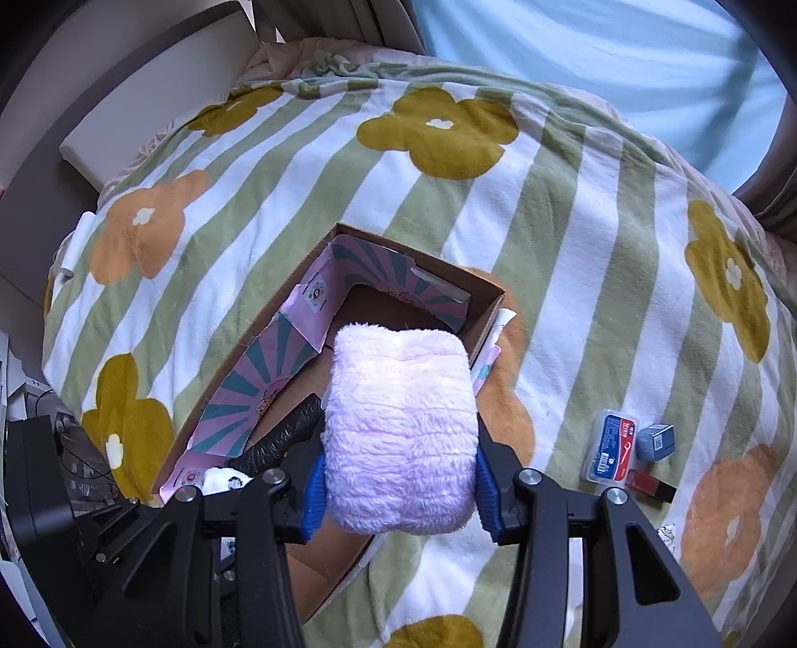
- Is the pink fluffy pouch wider than what fits between fingers that open to 10 cm?
- No.
- with the cardboard box at 330,291 as reference, is the pink fluffy pouch up or down in the image
- Down.
- quick depth q: does the cardboard box at 330,291 need to go farther from the cam or closer to the cam to get to the pink fluffy pouch?
- Closer.
